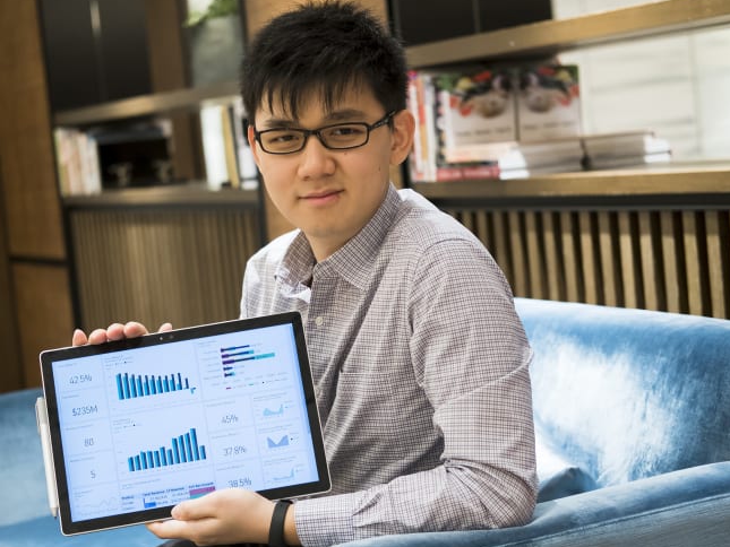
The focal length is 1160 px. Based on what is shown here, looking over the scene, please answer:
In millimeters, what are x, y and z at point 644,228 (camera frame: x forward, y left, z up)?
(2423, -584, 93)

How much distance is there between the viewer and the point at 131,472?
148 centimetres

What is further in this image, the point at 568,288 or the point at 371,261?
the point at 568,288

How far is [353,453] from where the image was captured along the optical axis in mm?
1534

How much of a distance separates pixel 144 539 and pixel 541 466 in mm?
843

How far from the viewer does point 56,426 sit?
1506 mm

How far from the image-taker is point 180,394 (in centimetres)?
151

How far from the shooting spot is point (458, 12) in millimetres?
3150

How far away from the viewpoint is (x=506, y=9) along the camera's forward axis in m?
3.16

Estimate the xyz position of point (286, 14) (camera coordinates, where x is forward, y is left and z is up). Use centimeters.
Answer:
(159, 11, 36)

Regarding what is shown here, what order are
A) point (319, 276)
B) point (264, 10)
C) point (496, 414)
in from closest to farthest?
point (496, 414)
point (319, 276)
point (264, 10)

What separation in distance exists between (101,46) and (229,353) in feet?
14.1

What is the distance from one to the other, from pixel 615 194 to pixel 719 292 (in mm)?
331

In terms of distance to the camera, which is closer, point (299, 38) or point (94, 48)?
point (299, 38)

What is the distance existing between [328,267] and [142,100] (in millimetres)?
3248

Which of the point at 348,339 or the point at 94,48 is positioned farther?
the point at 94,48

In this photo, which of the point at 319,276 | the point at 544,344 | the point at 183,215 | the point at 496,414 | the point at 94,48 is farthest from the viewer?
the point at 94,48

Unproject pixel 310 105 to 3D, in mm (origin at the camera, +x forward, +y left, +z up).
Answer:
(1507, 71, 218)

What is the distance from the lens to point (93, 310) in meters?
5.55

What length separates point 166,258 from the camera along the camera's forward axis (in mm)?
4702

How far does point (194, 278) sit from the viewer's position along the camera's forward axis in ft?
14.8

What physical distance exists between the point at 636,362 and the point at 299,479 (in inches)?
22.3

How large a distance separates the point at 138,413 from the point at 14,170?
16.7 ft
